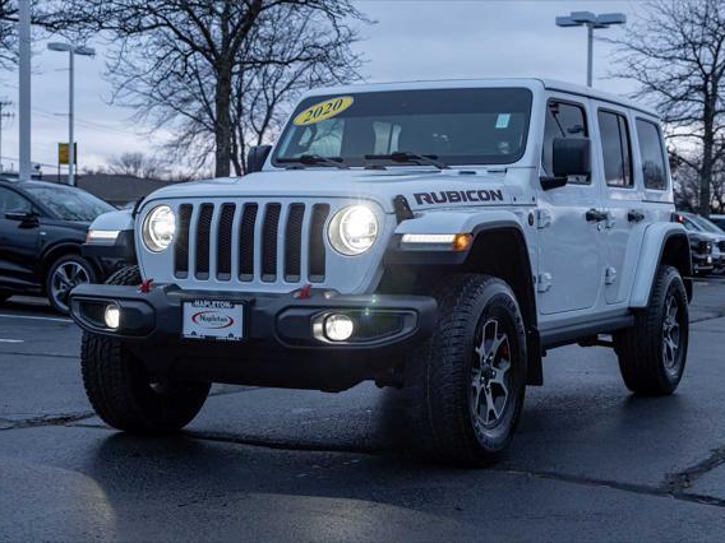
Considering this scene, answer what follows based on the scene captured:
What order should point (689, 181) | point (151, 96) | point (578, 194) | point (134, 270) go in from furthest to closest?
1. point (689, 181)
2. point (151, 96)
3. point (578, 194)
4. point (134, 270)

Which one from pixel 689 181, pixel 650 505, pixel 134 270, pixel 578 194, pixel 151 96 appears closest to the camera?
pixel 650 505

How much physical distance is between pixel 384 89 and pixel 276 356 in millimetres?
2403

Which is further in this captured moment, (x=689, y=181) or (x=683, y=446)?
(x=689, y=181)

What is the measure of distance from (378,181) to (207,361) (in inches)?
44.3

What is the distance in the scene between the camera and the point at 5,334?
11.8 meters

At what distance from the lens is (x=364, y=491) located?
5254 millimetres

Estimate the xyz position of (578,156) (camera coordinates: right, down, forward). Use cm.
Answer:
(113, -60, 650)

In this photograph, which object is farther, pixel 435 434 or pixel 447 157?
pixel 447 157

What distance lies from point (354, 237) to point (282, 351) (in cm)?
58

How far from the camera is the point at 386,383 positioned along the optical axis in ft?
18.8

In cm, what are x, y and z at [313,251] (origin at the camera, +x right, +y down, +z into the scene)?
(-21, -9, 542)

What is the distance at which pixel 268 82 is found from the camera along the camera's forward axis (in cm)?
3156

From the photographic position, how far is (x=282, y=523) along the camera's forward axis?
15.4 ft

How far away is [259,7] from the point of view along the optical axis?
2386 cm

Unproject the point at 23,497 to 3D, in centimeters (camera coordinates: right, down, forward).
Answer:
(-139, 93, 512)

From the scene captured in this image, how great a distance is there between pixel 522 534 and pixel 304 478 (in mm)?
1237

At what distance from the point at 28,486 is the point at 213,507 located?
908 millimetres

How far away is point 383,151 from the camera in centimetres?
693

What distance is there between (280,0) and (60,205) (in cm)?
1112

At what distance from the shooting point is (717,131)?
37.5 meters

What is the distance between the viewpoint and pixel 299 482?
5.41 m

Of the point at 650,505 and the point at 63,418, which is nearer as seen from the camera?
the point at 650,505
